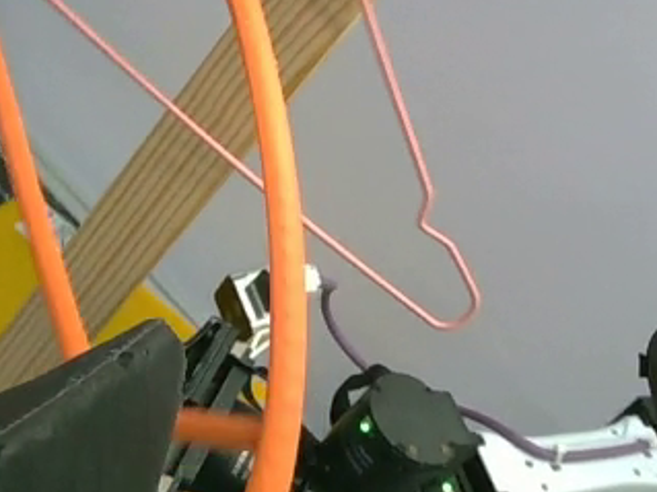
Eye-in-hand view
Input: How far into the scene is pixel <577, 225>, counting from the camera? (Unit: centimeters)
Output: Somewhere near 77.0 centimeters.
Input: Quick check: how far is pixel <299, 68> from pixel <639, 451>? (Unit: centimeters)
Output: approx 38.0 centimeters
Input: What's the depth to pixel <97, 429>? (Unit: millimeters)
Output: 117 millimeters, roughly.
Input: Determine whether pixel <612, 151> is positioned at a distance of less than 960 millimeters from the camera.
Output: Yep.
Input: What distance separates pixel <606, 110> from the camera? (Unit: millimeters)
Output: Pixel <606, 110> sits about 731 millimeters away.
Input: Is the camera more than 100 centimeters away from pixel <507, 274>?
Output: Nope.
